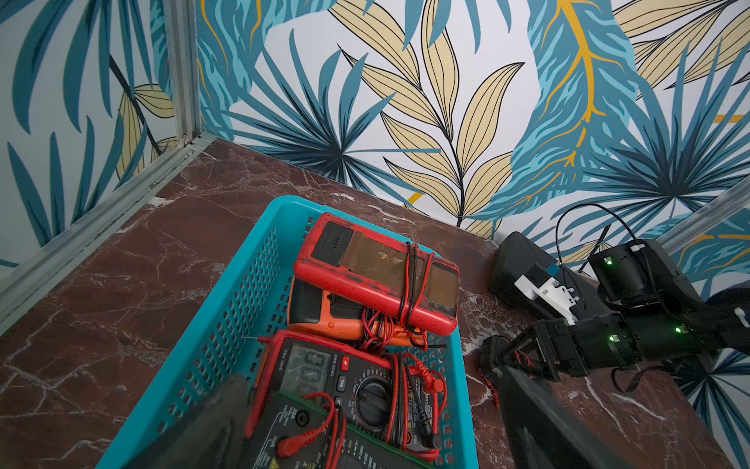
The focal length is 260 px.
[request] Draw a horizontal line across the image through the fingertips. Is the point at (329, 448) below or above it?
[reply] below
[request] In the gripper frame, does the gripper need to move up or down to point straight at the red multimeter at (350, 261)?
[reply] down
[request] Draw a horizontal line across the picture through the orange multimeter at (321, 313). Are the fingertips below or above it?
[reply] below
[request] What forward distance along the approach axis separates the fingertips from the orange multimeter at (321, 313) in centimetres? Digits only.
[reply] 16.1
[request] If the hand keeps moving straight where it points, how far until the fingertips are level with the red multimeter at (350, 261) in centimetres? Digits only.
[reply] 18.4
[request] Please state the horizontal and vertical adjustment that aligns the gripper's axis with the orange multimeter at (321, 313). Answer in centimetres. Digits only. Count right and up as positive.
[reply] -5.9, -11.9
